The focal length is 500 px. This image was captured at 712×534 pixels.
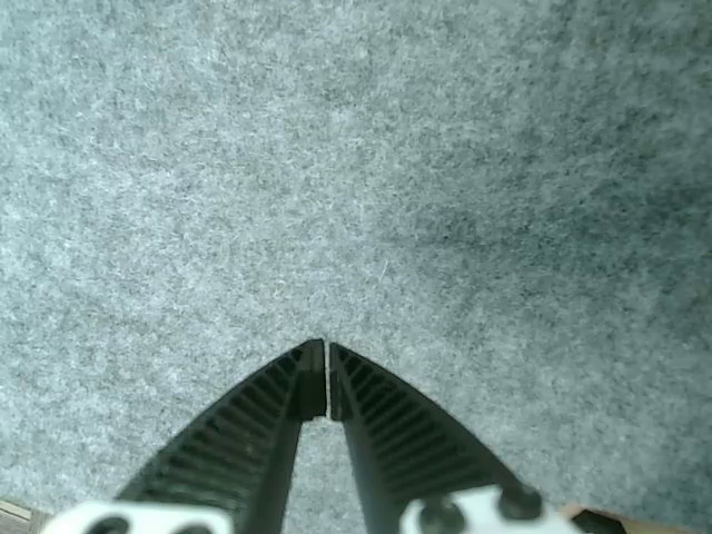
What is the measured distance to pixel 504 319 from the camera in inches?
6.59

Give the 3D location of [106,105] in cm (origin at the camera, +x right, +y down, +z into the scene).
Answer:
(-8.6, -5.7, 17.5)

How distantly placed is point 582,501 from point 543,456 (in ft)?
0.066

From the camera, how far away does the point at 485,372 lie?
172mm

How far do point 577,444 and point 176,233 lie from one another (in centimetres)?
15.7

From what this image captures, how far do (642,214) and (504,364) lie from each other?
64 mm

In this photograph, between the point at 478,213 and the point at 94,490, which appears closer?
the point at 478,213

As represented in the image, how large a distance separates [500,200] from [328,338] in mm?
75

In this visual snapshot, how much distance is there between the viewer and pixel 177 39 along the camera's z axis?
16.6 centimetres

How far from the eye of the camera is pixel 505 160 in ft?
0.516

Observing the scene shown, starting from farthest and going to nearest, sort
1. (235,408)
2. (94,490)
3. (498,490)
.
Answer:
(94,490), (235,408), (498,490)

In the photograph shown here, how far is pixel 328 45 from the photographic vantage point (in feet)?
0.521

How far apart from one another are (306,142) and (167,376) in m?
0.104

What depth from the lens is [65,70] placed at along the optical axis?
0.575 ft

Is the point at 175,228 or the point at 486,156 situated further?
the point at 175,228

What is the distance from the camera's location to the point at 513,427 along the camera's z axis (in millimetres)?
173

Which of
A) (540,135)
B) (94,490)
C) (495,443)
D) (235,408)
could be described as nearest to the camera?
(235,408)

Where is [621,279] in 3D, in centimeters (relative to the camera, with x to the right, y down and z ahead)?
(8.4, 0.4, 15.8)

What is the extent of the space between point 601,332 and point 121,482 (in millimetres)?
193

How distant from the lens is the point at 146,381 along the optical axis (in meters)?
0.196

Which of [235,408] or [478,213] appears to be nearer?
[235,408]

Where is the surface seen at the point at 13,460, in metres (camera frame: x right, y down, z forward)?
(-0.144, 0.081, 0.213)

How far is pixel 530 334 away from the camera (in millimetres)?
167
